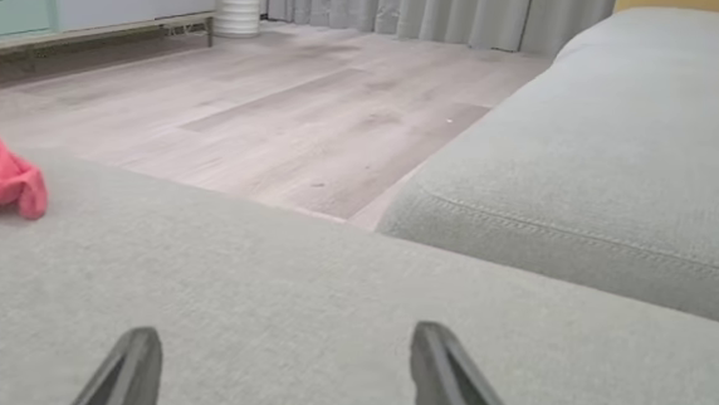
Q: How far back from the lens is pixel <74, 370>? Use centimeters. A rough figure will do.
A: 23 cm
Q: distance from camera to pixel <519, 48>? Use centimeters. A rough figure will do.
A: 372 cm
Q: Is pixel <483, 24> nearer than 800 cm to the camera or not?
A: Yes
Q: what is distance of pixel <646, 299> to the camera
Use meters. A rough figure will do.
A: 0.53 m
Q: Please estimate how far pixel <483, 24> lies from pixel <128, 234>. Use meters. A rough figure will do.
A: 3.63 m
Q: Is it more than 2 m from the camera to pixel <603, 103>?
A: No
